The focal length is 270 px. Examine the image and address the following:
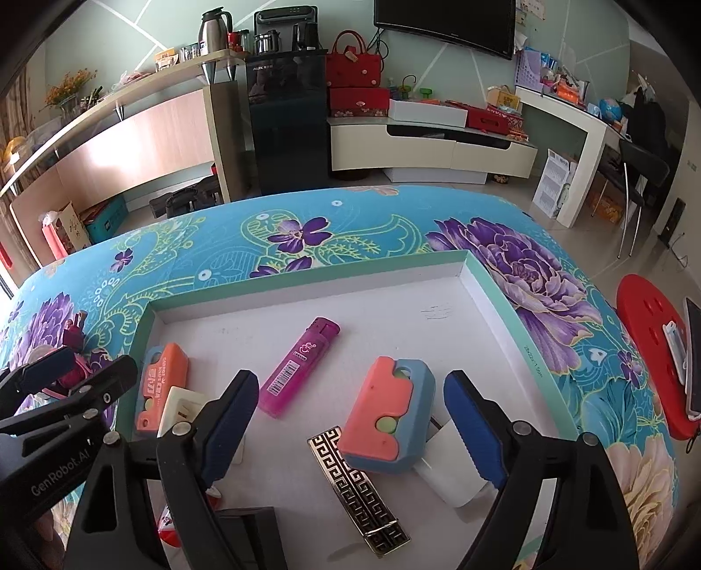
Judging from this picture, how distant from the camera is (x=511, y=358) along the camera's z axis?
177 millimetres

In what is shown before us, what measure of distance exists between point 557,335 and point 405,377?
0.162m

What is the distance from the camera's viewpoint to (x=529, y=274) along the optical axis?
24.2 cm

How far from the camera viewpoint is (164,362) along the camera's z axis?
0.515 ft

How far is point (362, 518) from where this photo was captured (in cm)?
10.4

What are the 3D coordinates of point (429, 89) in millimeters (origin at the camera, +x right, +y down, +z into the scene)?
(474, -1255, 1168)

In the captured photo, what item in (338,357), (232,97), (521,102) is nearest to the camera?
(338,357)

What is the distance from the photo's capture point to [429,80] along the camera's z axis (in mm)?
1127

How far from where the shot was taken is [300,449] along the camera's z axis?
0.143 meters

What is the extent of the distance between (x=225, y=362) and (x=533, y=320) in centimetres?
26.2

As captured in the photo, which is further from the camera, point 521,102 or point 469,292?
point 521,102

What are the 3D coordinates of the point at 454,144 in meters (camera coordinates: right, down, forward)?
(0.543, -0.808, 1.134)

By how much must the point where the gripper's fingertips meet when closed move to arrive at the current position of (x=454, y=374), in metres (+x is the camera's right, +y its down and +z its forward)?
(0.044, -0.006, -0.025)

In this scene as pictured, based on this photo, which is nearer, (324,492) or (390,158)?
(324,492)

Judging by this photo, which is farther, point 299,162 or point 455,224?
point 299,162

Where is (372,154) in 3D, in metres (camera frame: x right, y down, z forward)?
(0.110, -0.696, 1.130)

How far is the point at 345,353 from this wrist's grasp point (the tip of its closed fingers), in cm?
6.0

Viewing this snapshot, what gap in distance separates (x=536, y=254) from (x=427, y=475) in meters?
0.281

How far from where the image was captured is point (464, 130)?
43.37 inches

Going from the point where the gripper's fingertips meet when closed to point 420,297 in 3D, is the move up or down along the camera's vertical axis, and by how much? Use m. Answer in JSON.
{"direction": "up", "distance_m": 0.040}

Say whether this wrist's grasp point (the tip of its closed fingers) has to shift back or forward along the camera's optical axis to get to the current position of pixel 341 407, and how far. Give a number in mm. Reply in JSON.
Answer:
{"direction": "forward", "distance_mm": 33}

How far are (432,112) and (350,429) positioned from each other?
1418 mm

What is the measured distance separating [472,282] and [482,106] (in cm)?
184.0

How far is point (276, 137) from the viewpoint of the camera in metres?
0.961

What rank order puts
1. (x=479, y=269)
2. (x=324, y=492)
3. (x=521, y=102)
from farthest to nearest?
1. (x=521, y=102)
2. (x=479, y=269)
3. (x=324, y=492)

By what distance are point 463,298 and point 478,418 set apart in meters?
0.162

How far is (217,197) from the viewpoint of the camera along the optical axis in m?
1.118
